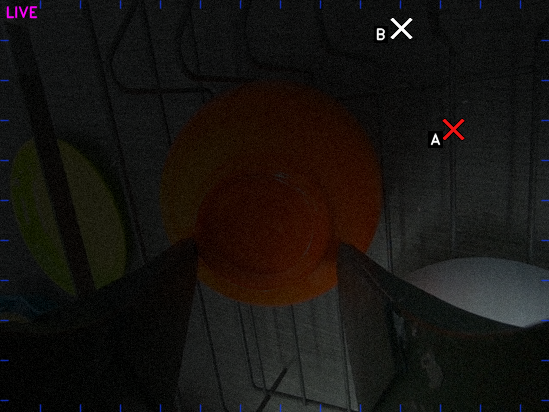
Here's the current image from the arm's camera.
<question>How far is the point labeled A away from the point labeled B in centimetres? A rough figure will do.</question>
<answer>6</answer>
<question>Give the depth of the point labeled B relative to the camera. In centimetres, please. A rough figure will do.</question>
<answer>18</answer>
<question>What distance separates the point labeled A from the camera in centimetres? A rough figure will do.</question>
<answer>18</answer>
